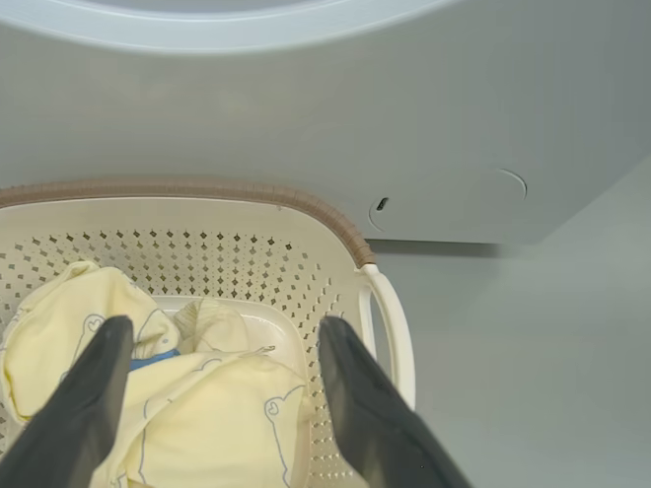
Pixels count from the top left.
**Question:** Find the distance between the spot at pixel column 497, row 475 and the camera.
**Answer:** 395 mm

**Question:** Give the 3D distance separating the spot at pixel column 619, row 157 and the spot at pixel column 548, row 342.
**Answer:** 178 mm

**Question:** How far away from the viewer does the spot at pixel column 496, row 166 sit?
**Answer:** 340 mm

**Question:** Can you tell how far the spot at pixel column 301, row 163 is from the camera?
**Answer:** 324 mm

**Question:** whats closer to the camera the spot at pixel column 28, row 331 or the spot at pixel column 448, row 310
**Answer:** the spot at pixel column 28, row 331

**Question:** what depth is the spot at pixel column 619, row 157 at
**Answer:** 341 mm

